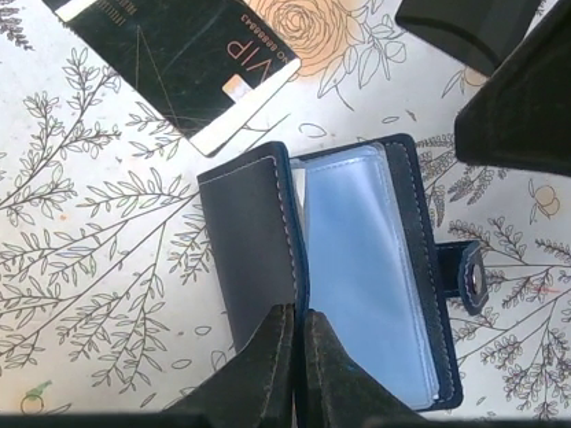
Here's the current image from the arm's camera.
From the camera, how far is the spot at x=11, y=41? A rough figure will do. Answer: 20 centimeters.
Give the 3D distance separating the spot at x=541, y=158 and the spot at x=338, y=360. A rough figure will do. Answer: 7 centimeters.
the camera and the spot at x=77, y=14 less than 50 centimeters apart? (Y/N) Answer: Y.
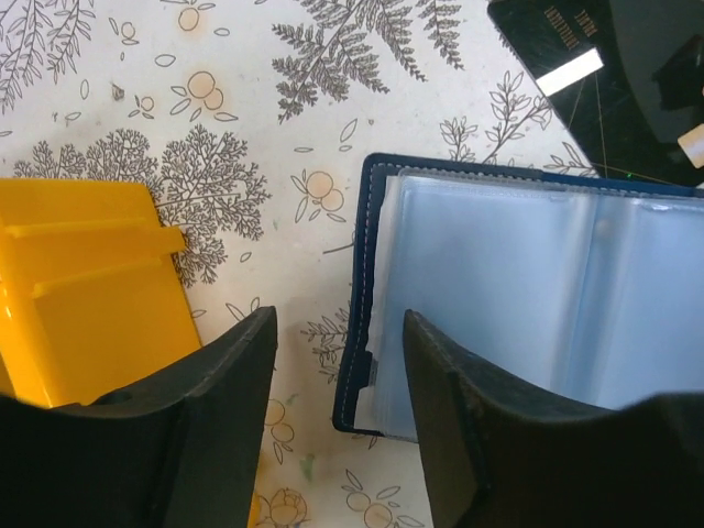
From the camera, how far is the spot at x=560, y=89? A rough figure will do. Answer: 14 centimeters.
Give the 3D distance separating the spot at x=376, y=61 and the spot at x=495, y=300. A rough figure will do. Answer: 9 centimeters.
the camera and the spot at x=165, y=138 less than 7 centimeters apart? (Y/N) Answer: N.
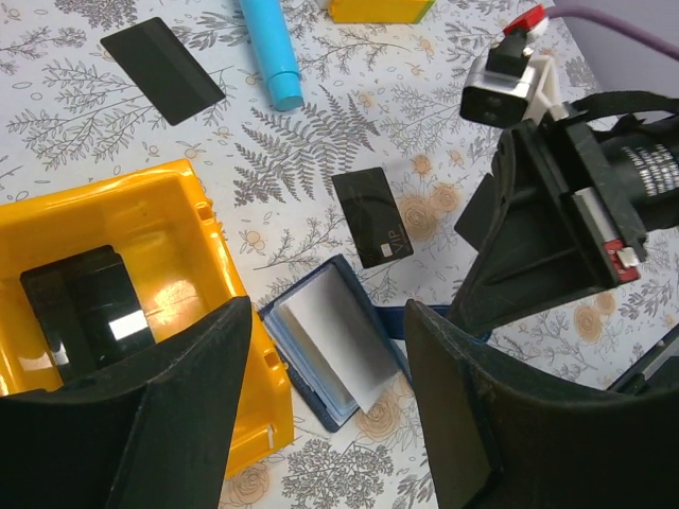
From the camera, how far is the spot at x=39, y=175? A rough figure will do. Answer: 27 centimeters.
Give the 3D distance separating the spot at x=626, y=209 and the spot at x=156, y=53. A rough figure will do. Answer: 34 centimeters.
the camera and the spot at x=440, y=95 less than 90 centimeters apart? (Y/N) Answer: Y.
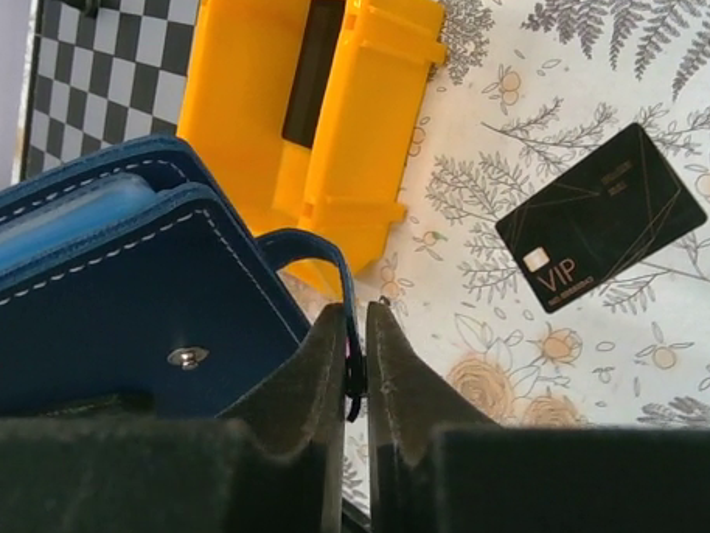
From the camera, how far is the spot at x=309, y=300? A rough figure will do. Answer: 40 centimeters.
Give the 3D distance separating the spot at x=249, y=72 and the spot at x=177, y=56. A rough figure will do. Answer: 11 centimeters.
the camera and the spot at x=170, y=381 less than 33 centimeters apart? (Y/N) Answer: Y.
